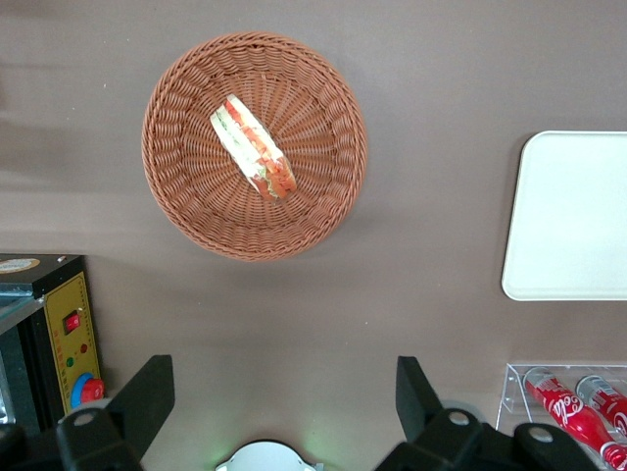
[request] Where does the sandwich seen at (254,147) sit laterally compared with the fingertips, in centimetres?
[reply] left: 5.8
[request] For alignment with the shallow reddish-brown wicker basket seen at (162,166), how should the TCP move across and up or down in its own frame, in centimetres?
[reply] left: 19.3; up: 9.3
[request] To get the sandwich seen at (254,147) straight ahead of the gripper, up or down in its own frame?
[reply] up
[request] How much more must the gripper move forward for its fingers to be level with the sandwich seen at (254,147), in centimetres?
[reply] 30.1
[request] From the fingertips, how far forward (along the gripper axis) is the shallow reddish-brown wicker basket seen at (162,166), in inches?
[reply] 14.5
